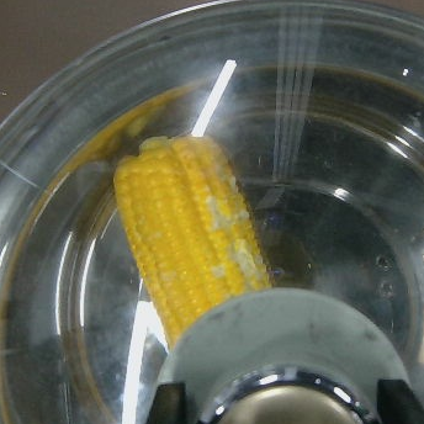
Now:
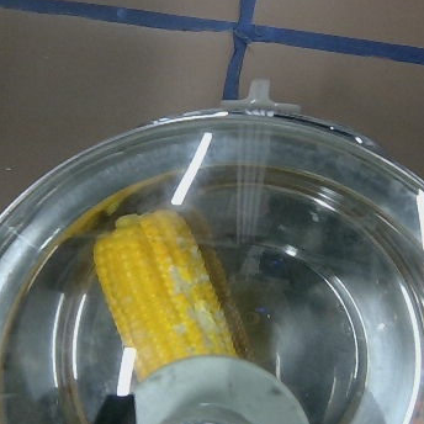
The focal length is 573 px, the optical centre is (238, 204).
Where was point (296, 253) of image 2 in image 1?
[339, 193]
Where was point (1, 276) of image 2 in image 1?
[10, 195]
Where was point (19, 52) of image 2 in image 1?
out of view
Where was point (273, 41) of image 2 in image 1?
out of view
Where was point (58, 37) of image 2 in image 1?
out of view
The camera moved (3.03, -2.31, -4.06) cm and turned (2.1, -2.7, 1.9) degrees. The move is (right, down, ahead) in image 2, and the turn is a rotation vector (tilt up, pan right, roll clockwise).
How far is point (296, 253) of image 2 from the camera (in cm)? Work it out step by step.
Same point in image 1: (339, 193)
Lens distortion: small
Without the rotation = (339, 193) rotated by (-2.1, 2.7, -1.9) degrees = (367, 210)
Disparity in x = 367 − 296 = 71 px
Pixels from centre = 367 − 238 = 129 px
Depth = (focal length × move right − pixels from centre × move ahead) / disparity = (573 × 3.03 − 129 × (-4.06)) / 71 = (1736.19 − (-523.74)) / 71 = 2259.93 / 71 = 31.8 cm
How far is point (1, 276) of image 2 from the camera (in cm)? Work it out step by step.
Same point in image 1: (10, 195)
Lens distortion: small
Without the rotation = (10, 195) rotated by (-2.1, 2.7, -1.9) degrees = (41, 223)
Disparity in y = 223 − 276 = -53 px
Pixels from centre = 223 − 204 = 19 px
Depth = (focal length × move down − pixels from centre × move ahead) / disparity = (573 × (-2.31) − 19 × (-4.06)) / (-53) = (-1323.63 − (-77.14)) / (-53) = -1246.49 / (-53) = 23.5 cm
